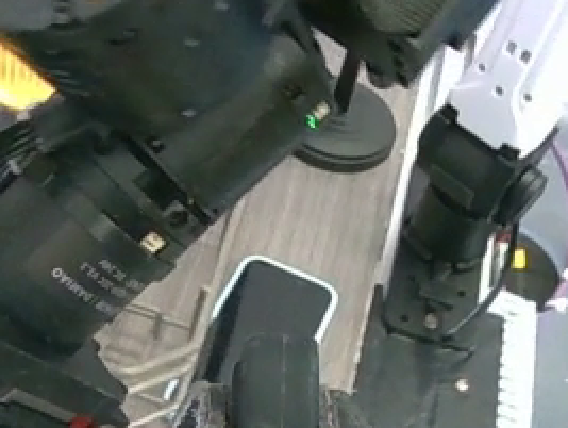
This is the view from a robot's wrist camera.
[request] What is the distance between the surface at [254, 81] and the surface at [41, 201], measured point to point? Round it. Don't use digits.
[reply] six centimetres
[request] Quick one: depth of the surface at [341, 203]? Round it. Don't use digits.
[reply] sixty-nine centimetres
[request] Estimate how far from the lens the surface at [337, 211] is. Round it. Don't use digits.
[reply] sixty-eight centimetres
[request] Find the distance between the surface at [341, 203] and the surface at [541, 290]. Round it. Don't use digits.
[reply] eighteen centimetres
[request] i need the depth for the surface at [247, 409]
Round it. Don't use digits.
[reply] twelve centimetres
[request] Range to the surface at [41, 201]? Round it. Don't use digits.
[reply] twenty-one centimetres
